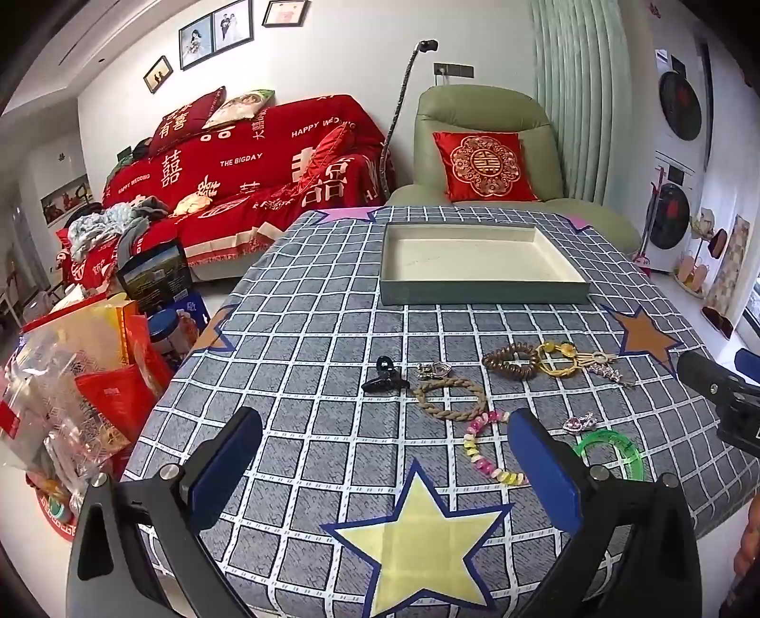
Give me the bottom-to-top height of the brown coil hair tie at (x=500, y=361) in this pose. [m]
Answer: 0.017
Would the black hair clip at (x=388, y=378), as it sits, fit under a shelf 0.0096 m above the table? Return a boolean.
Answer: false
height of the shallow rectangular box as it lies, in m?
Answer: 0.035
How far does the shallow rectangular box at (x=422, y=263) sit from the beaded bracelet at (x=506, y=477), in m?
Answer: 0.331
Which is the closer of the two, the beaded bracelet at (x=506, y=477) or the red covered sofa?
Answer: beaded bracelet
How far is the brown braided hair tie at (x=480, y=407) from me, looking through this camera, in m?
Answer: 0.237
